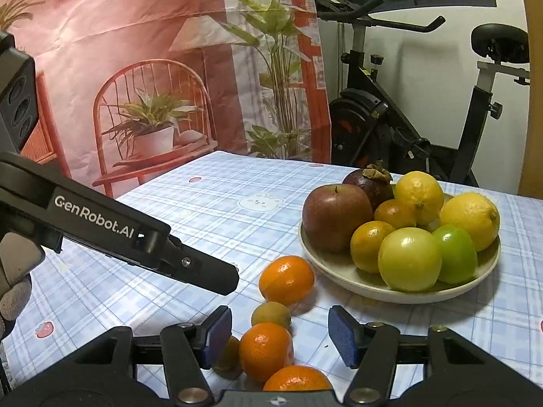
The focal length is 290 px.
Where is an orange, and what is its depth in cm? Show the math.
Location: (285, 282)
Edges: (262, 295), (310, 267)
Size in the image = √((310 - 262)² + (295 - 267)²) = 56 px
Actual size ≈ 4.0 cm
Distance = focal length · actual size / size in the image = 290 · 4.0 / 56 = 20.7 cm
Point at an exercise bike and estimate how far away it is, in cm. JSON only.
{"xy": [372, 130], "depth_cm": 105.0}
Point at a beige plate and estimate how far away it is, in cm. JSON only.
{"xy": [487, 261], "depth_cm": 19.4}
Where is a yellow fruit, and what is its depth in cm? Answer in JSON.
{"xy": [470, 211], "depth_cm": 20.3}
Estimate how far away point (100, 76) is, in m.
0.672
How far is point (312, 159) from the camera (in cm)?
116.2
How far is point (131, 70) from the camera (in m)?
0.712
